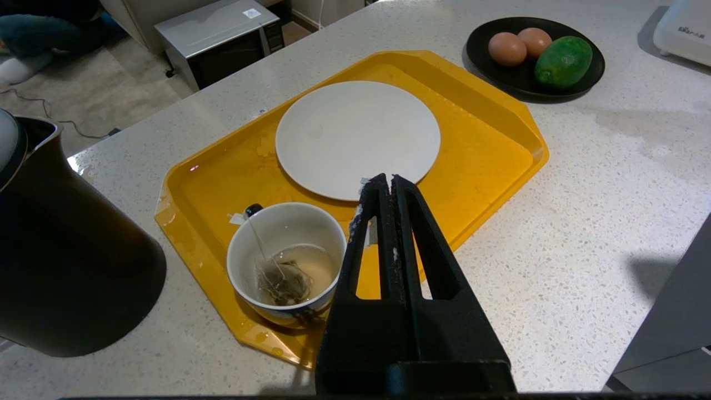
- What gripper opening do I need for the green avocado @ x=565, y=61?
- ~7.7 cm
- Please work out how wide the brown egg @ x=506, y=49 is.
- ~5.6 cm
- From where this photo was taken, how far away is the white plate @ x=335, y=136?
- ~46.4 cm
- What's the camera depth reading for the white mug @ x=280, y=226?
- ~30.8 cm
